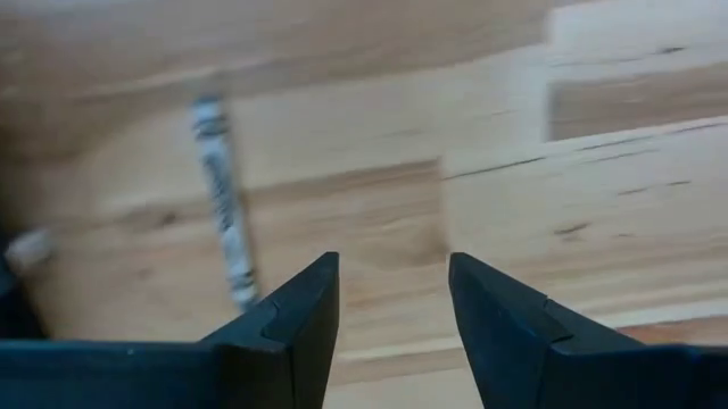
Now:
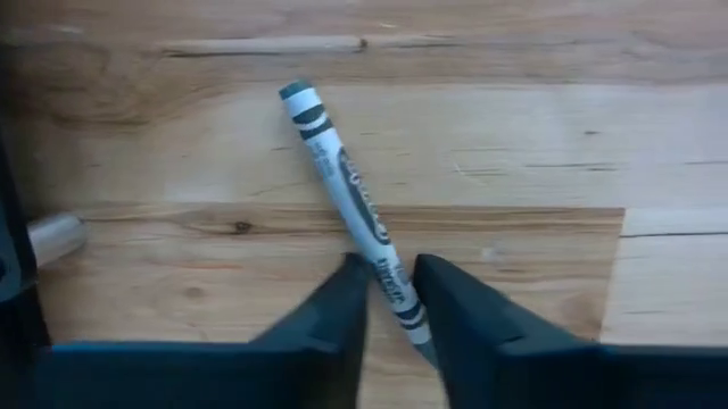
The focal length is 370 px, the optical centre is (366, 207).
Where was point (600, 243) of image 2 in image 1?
[422, 188]
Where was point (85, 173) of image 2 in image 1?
[44, 197]
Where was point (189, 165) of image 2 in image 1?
[119, 178]
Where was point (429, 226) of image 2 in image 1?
[300, 195]
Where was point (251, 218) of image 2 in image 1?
[174, 211]
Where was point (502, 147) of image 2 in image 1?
[334, 129]
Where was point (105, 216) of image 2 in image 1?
[66, 227]
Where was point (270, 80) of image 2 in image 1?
[162, 107]
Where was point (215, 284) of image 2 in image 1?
[160, 265]
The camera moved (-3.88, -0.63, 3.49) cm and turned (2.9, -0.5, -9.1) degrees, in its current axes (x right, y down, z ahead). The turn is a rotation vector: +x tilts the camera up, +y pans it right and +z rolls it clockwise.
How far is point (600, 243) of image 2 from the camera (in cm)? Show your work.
Match in image 1: (422, 188)
Lens distortion: small
With the camera's turn undone = (422, 188) rotated by (-2.9, 0.5, 9.1) degrees = (426, 216)
Disparity in x = 426 - 600 = -174 px
Pixels from centre = 426 - 366 = 60 px
Depth = (focal length * move right - pixels from centre * move ahead) / disparity = (370 * (-3.88) - 60 * 3.49) / (-174) = (-1435.6 - 209.4) / (-174) = -1645 / (-174) = 9.5 cm
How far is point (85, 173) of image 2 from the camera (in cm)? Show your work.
Match in image 1: (44, 197)
Lens distortion: small
With the camera's turn undone = (44, 197) rotated by (-2.9, 0.5, 9.1) degrees = (55, 166)
Disparity in x = 55 - 85 = -30 px
Pixels from centre = 55 - 366 = -311 px
Depth = (focal length * move right - pixels from centre * move ahead) / disparity = (370 * (-3.88) - (-311) * 3.49) / (-30) = (-1435.6 - (-1085.39)) / (-30) = -350.21 / (-30) = 11.7 cm
